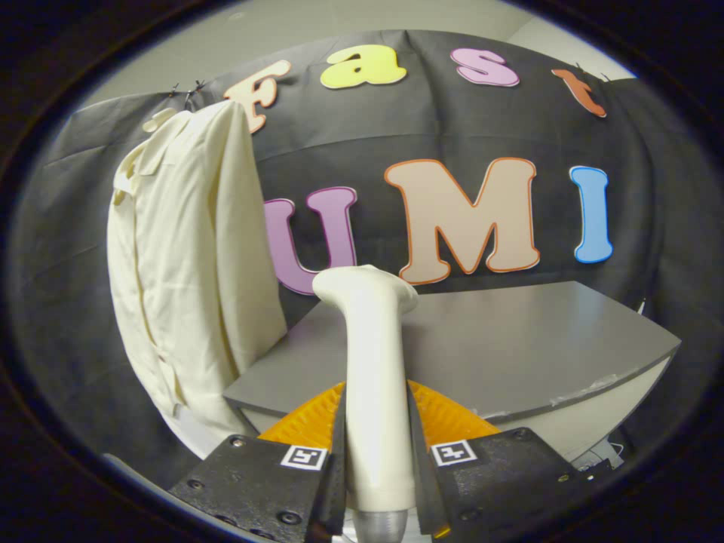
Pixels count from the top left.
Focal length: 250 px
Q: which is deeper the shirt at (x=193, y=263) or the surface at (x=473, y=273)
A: the surface at (x=473, y=273)
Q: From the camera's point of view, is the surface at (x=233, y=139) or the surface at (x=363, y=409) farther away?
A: the surface at (x=233, y=139)
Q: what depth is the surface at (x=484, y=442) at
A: 5.5 cm
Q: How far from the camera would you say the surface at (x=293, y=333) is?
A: 33.2 cm
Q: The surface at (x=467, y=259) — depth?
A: 54.6 cm
